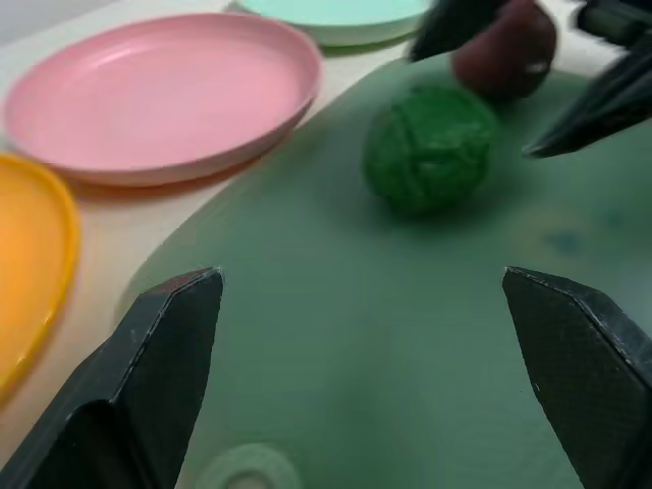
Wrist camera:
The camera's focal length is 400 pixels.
1. When you look at this picture and think about how far things are from the camera, which would you say is nearer, the point at x=604, y=125 or the point at x=186, y=235?
A) the point at x=186, y=235
B) the point at x=604, y=125
B
2. What depth does the camera see the point at x=252, y=80 at?
A) 0.540 metres
B) 0.289 metres
B
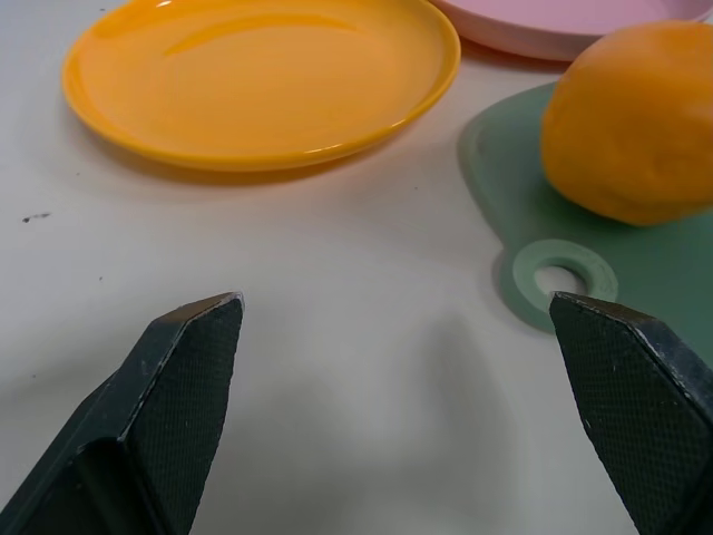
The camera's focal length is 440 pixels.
3. When you look at this picture and think about how far things are from the camera, which would you say is nearer, the point at x=45, y=107 or the point at x=389, y=405?
A) the point at x=45, y=107
B) the point at x=389, y=405
B
4. What depth does the camera see the point at x=469, y=250 at?
A) 0.353 metres
B) 0.163 metres
B
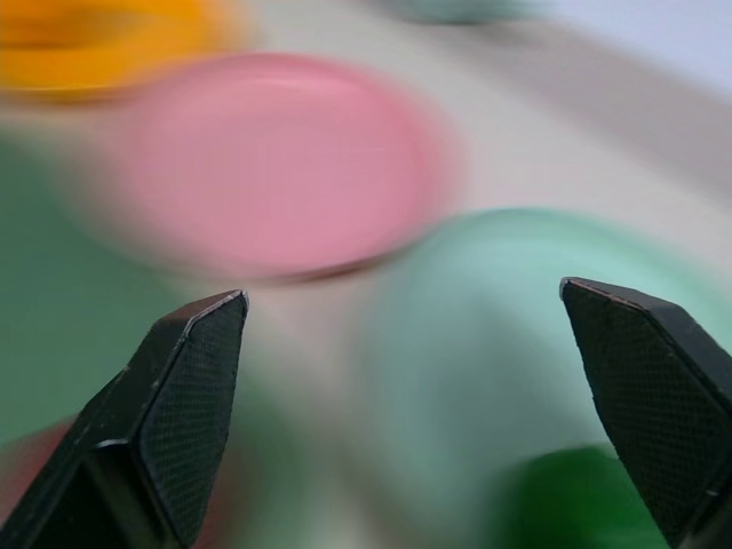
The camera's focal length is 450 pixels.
5. When you look at this picture and think about how far things are from the camera, which would you say is nearer, the point at x=635, y=467 or the point at x=408, y=276?
A) the point at x=408, y=276
B) the point at x=635, y=467
B
6. What depth does the camera see the point at x=299, y=294 at?
A) 0.216 metres
B) 0.138 metres
C) 0.533 metres
D) 0.340 metres
A
